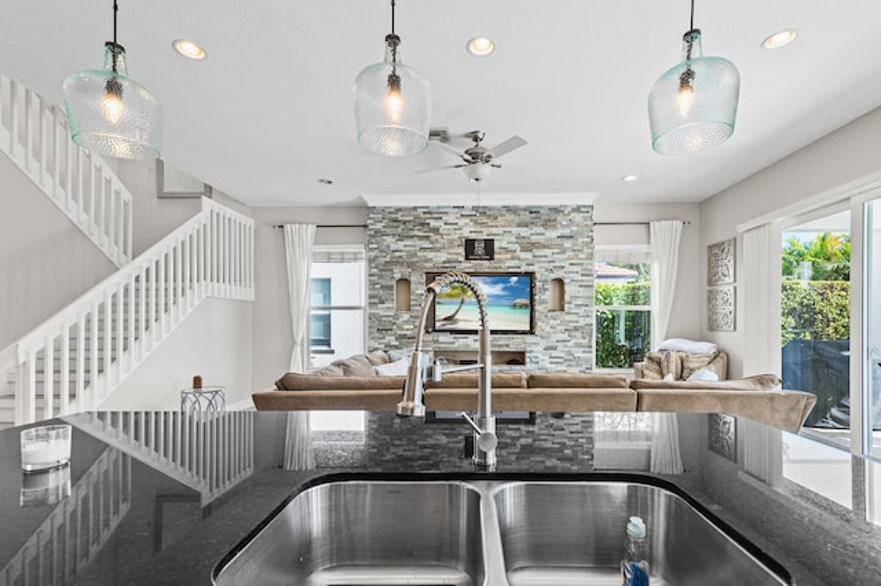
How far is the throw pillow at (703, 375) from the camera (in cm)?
328.9
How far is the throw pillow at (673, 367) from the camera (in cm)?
518.4
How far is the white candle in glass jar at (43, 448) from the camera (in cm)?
91.4
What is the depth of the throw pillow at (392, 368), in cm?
457.4
